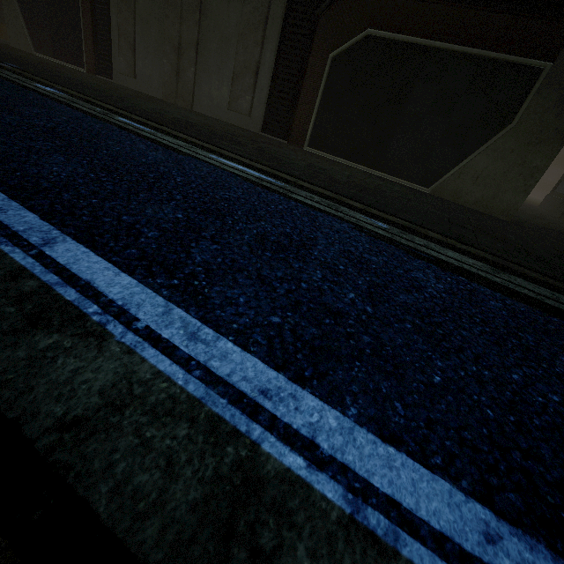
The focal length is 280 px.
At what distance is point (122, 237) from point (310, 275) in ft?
4.28

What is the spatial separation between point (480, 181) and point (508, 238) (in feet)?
9.88

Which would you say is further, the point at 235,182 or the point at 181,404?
the point at 235,182

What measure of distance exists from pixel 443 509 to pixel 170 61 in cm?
1389

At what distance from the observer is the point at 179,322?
1336 mm

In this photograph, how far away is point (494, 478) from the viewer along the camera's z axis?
108 centimetres

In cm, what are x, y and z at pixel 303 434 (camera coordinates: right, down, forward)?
(8, 56, 103)

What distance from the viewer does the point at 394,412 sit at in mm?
1222

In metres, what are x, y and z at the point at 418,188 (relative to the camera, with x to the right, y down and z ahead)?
(3.95, -2.72, 8.17)

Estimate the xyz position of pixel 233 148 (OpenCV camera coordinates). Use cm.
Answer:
(-98, -272, 574)

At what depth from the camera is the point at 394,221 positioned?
4168mm

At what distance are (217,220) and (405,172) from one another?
24.9 ft

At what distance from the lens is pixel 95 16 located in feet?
37.9

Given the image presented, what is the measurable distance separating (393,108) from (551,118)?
353cm

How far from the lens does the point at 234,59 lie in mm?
9367

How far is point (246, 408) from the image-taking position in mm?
1058

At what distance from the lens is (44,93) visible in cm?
561

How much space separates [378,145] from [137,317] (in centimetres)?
892

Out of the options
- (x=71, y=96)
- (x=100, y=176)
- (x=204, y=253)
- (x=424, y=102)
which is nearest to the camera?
(x=204, y=253)

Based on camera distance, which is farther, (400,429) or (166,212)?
(166,212)

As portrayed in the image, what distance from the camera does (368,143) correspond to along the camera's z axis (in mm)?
8438

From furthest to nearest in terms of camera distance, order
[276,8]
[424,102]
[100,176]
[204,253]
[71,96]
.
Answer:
[276,8] > [424,102] > [71,96] > [100,176] > [204,253]

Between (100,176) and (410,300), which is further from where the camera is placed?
(100,176)
